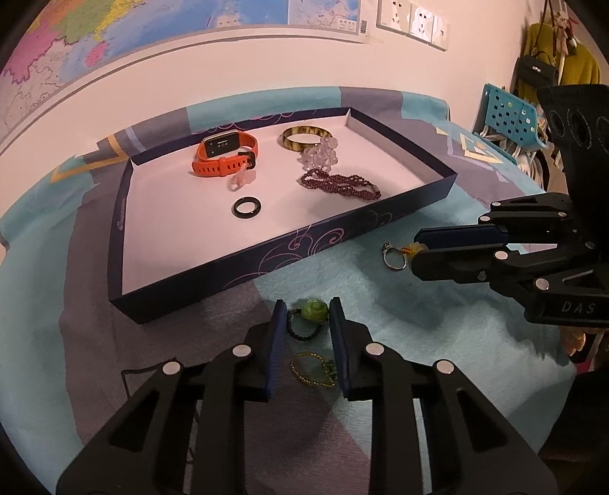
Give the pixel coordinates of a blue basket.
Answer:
(510, 118)

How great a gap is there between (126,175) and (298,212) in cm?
18.4

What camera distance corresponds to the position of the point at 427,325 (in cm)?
12.8

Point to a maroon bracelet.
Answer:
(339,185)

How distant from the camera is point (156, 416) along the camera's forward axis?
42mm

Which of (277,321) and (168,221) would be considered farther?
(168,221)

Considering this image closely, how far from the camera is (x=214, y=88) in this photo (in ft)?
0.870

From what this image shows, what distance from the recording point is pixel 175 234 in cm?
16.8

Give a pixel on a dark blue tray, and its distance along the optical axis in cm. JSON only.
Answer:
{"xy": [267, 263], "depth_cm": 14.4}

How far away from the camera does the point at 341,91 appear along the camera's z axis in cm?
35.0

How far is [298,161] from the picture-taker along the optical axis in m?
0.238

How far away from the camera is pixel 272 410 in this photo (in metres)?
0.096

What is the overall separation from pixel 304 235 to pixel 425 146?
288 millimetres

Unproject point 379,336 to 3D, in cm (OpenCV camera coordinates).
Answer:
(4.2, 5.2, 12.4)

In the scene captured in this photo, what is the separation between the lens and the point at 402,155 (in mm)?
247

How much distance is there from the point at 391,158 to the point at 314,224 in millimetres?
177

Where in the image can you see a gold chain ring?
(312, 368)

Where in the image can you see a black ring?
(247,208)

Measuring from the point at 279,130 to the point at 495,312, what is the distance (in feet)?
0.990

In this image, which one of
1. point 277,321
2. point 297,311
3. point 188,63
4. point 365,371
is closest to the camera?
point 365,371

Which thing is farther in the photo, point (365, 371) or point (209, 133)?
point (209, 133)

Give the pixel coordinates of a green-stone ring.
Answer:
(314, 310)

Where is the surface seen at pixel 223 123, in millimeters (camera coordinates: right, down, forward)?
(-120, -179, 292)
